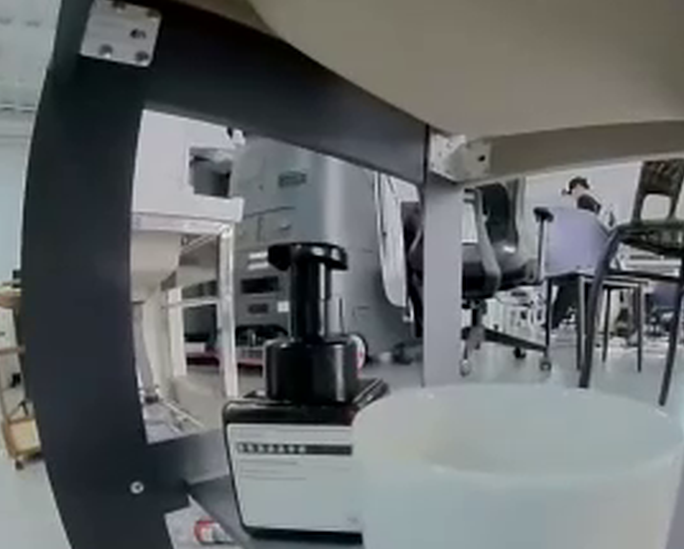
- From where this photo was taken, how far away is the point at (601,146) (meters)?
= 0.285
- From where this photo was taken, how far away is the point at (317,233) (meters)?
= 1.428
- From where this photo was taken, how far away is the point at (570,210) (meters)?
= 1.780
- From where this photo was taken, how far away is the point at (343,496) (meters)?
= 0.158
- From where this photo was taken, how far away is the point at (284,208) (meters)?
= 1.495
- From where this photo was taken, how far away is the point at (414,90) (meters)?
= 0.245
